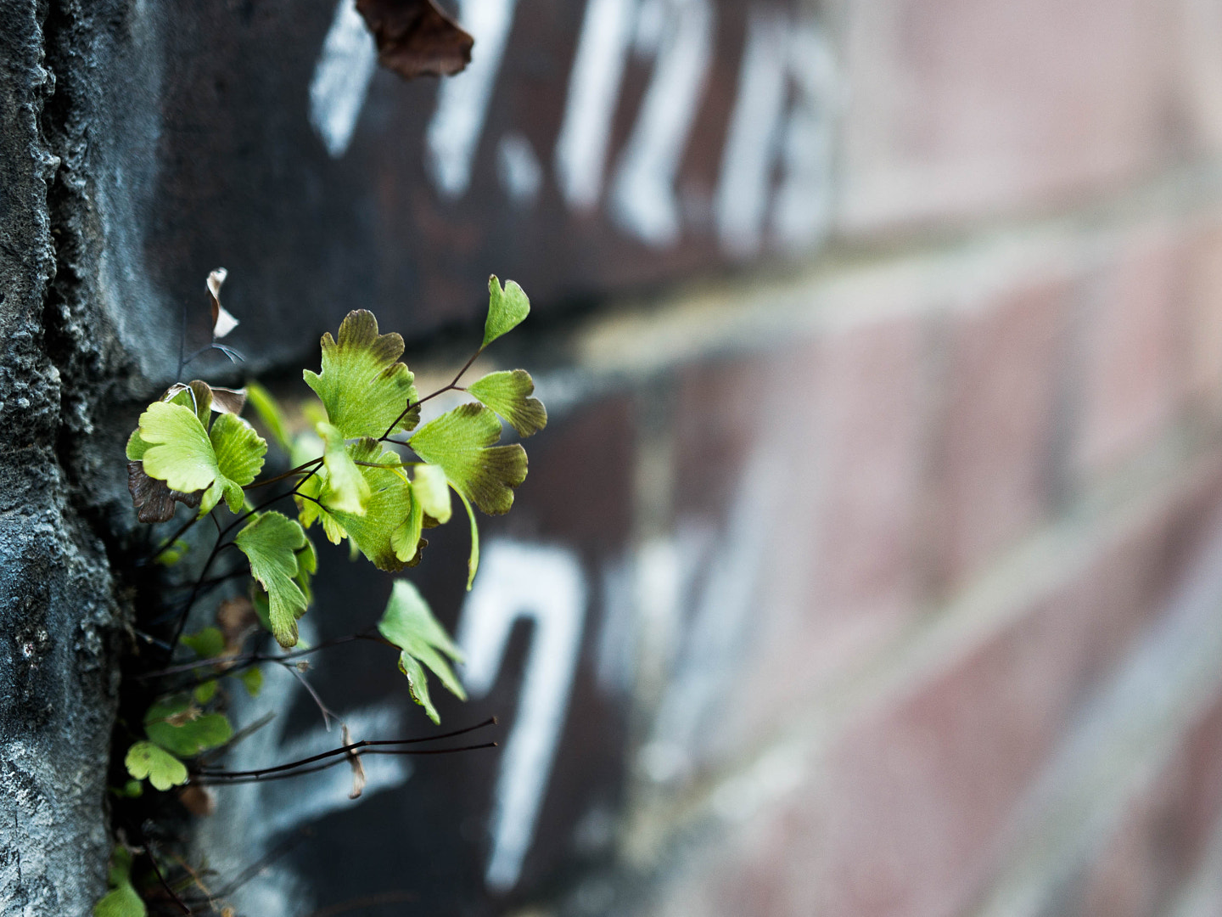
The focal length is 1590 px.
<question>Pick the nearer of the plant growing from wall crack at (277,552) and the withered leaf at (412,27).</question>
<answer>the plant growing from wall crack</answer>
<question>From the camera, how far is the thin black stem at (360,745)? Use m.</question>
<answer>about 0.217 m</answer>
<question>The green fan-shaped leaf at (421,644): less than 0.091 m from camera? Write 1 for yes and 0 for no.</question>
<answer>0</answer>
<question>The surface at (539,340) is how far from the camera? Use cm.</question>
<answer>about 35.7 cm</answer>
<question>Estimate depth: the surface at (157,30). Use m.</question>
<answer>about 0.230 m</answer>
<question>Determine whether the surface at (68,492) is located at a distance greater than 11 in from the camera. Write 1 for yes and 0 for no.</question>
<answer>0</answer>
